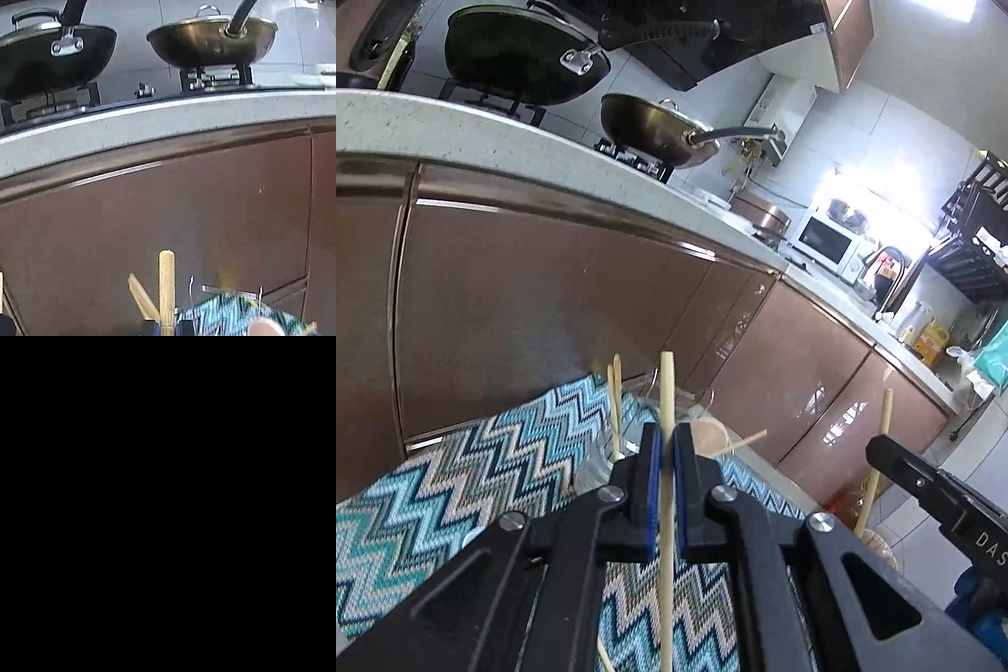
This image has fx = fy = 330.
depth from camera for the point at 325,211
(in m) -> 0.630
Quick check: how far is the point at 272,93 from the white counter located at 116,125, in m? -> 0.265
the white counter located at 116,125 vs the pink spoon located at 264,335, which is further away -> white counter
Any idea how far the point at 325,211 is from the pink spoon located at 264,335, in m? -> 0.423
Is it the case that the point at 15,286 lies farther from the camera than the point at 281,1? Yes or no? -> no
